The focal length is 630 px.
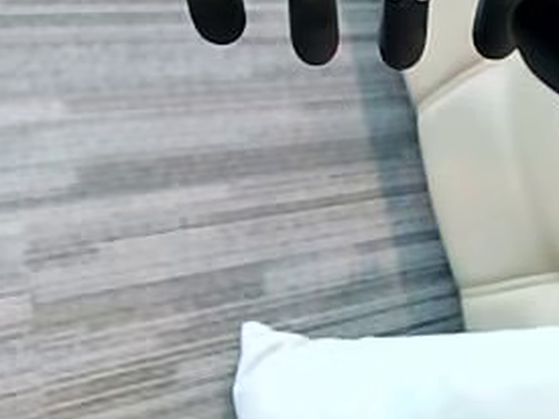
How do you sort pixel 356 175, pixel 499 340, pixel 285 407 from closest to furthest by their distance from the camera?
pixel 499 340, pixel 285 407, pixel 356 175

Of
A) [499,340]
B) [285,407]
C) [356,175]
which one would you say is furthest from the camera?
[356,175]

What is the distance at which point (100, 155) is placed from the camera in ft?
2.023

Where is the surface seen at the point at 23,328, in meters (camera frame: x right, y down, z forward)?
(-0.213, 0.099, 0.570)

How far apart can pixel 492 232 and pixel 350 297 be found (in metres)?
0.175

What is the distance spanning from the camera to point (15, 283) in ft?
1.892

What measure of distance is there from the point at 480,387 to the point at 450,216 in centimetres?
23.7

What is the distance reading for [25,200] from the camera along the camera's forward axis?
0.592m

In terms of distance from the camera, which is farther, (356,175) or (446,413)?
(356,175)

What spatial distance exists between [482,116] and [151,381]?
1.218 feet

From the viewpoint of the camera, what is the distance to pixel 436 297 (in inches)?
26.44

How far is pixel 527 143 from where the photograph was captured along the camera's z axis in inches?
18.47

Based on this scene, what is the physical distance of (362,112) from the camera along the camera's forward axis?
0.694 metres

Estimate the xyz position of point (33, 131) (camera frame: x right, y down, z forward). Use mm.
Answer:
(-222, -72, 607)

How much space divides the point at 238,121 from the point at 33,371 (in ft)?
0.956

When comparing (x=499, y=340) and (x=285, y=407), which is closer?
(x=499, y=340)

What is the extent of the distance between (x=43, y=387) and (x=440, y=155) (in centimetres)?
40.4

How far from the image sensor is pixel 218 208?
63.2 centimetres

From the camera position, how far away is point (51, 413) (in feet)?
1.843

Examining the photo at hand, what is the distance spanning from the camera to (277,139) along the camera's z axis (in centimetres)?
66.2

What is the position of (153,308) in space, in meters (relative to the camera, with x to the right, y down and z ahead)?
(-0.112, 0.089, 0.599)

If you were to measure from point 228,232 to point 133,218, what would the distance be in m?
0.089
